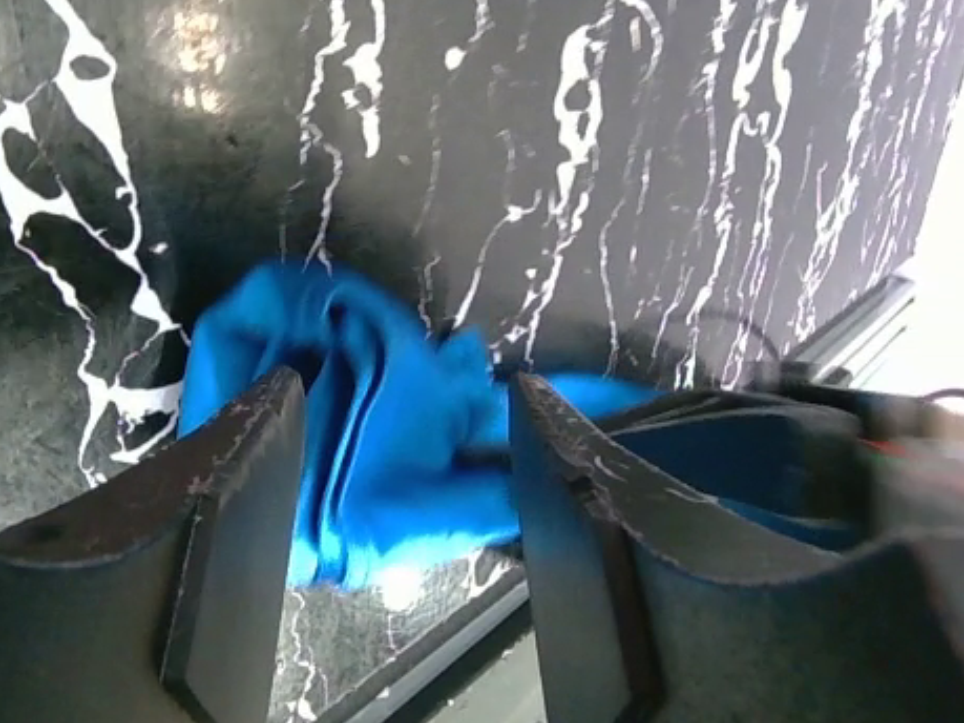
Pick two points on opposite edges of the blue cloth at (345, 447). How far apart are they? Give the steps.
True size: about 7.0 cm
Edges: (331, 273), (357, 587)
Size in the image = sqrt((357 - 331)^2 + (587 - 273)^2) = 315 px
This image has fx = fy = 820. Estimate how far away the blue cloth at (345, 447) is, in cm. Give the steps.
Depth = focal length * true size / size in the image = 820 * 7.0 / 315 = 18.2 cm
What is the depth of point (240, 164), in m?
0.172
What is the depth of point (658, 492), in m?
0.089
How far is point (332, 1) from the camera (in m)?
0.177
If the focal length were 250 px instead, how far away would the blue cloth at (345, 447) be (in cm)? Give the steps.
Depth = focal length * true size / size in the image = 250 * 7.0 / 315 = 5.6 cm
